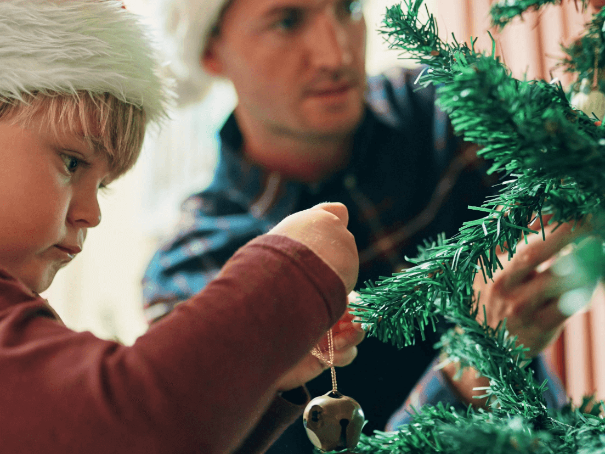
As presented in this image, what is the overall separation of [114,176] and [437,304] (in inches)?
11.9

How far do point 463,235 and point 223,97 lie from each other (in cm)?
197

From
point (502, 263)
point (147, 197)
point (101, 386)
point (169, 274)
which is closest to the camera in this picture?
point (101, 386)

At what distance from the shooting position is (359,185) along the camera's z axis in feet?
3.62

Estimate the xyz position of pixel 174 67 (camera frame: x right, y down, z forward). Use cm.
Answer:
(-24, -29, 136)

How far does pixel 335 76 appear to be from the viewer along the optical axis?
1.11 m

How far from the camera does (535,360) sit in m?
0.92

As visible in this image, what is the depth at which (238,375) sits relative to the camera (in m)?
0.43

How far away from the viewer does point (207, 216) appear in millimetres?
1185

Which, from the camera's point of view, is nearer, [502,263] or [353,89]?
[502,263]

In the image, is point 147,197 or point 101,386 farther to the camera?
point 147,197

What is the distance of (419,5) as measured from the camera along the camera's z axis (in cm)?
44

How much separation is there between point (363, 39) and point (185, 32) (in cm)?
34

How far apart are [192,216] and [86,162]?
61 centimetres

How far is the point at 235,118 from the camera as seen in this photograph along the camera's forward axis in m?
1.32

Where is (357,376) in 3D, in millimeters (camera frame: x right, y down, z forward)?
(57, 159, 814)

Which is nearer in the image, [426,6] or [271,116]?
[426,6]

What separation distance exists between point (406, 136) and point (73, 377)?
81 cm

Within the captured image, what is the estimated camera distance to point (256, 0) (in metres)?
1.22

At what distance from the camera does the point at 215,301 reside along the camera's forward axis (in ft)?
1.47

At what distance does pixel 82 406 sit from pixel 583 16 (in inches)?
32.8

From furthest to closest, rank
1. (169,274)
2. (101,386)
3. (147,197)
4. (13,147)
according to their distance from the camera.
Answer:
(147,197) > (169,274) > (13,147) > (101,386)

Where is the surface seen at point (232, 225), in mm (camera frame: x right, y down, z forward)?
(-106, -3, 1114)
